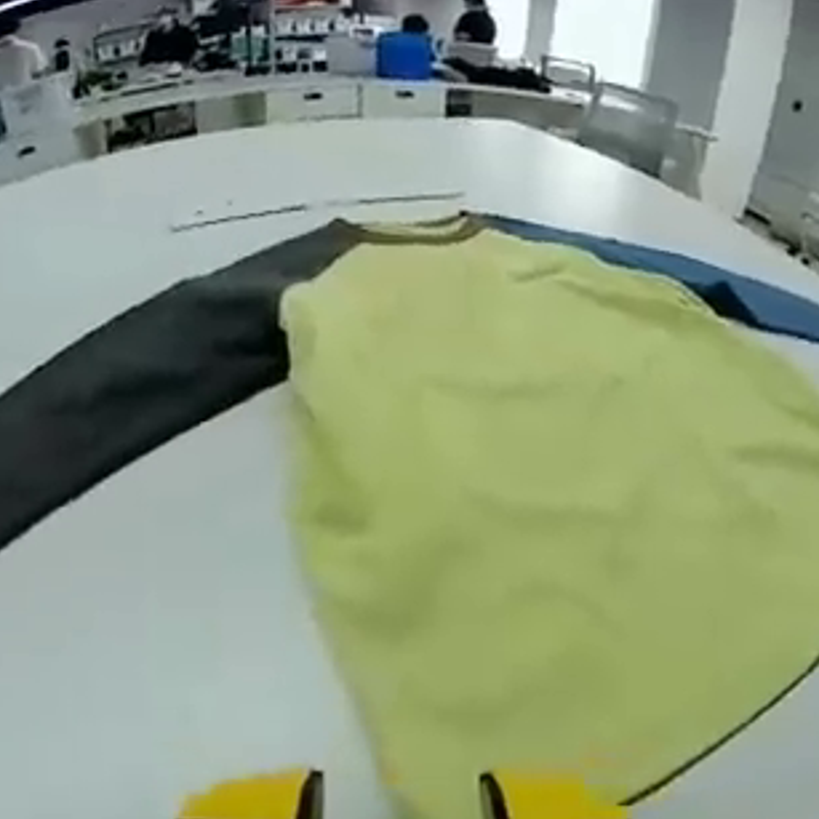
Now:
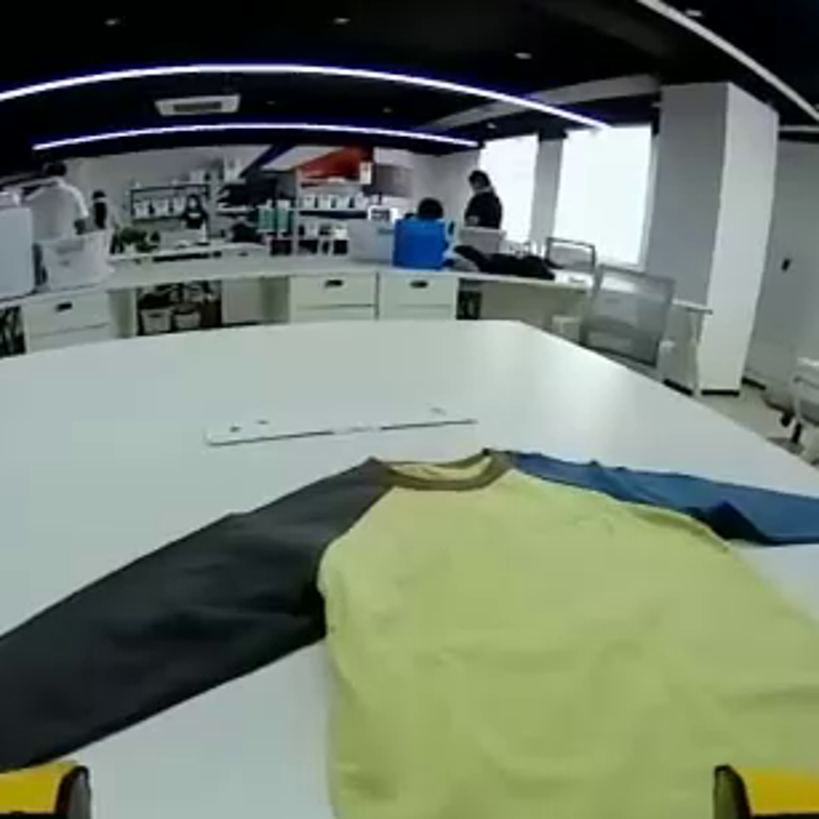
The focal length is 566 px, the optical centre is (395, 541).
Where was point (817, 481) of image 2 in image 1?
out of view
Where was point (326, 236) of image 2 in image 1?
[306, 58]
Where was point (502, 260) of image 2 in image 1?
[493, 72]
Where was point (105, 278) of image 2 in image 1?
[69, 117]
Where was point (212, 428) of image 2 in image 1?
[175, 216]
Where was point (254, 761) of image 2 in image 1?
[207, 507]
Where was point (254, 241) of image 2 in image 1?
[228, 67]
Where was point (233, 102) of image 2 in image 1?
out of view
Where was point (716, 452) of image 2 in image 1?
[716, 243]
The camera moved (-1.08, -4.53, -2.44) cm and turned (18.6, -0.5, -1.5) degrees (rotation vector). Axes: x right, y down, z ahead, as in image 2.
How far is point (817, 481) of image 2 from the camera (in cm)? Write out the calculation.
Same point in image 1: out of view, so can't triangulate
Estimated depth ≈ 56.0 cm
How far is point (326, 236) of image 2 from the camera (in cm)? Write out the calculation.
Same point in image 1: (306, 58)
Lens distortion: too large to triangulate
Estimated depth ≈ 483.0 cm
